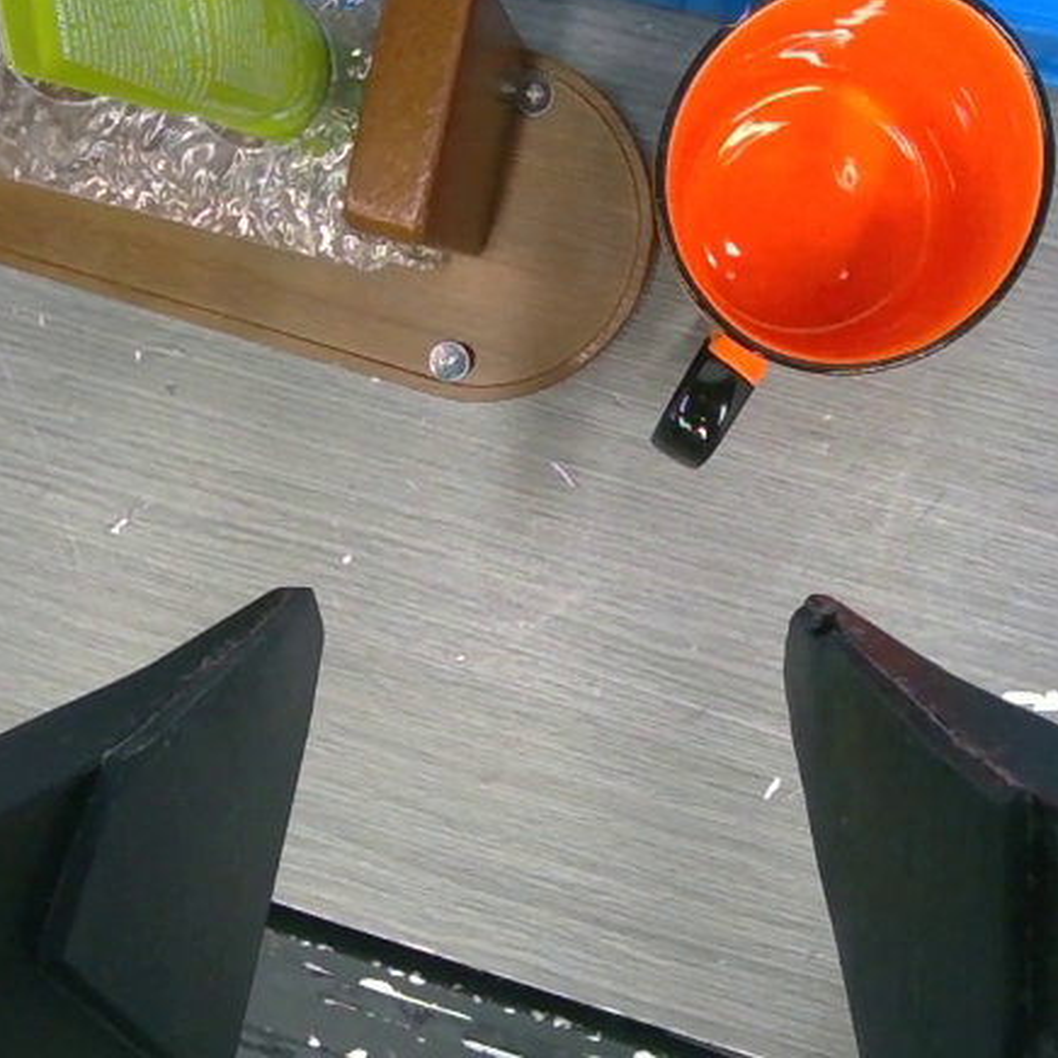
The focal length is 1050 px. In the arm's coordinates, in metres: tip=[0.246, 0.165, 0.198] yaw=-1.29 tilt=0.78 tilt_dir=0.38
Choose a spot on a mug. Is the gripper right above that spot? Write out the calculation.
Mug: pixel (852, 149)
Going straight down, the gripper lands at: (609, 486)
Offset right in the image: about 0.072 m
Offset up in the image: about 0.101 m
Image right, in the arm's axes = (cos(yaw), sin(yaw)) = (cos(-1.29), sin(-1.29)) = (0.277, -0.961)
Image up, in the arm's axes = (-sin(yaw), cos(yaw)) = (0.961, 0.277)
Move = offset right * image right + offset up * image up = 0.072 * (0.277, -0.961) + 0.101 * (0.961, 0.277) = (0.117, -0.041) m
Goal = tip + move = (0.246, 0.165) + (0.117, -0.041) = (0.363, 0.124) m
Length of the move = sqrt(0.117^2 + (-0.041)^2) = 0.124 m
Lined up (within 0.02 m)? 0.124 >= 0.02, so no
